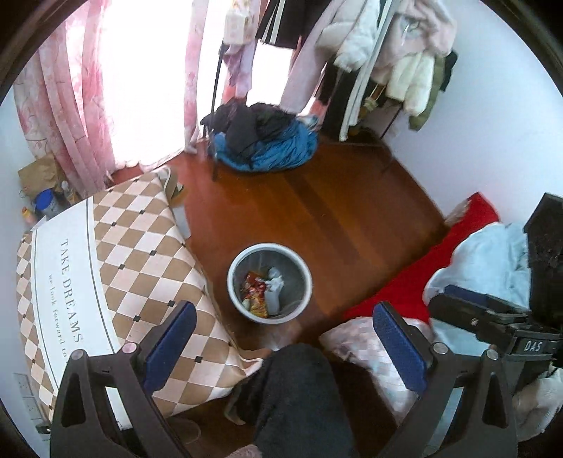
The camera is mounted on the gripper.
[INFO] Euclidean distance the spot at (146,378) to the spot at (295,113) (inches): 43
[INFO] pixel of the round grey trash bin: (239,267)
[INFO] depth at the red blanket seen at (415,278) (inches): 27
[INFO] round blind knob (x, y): Not in frame
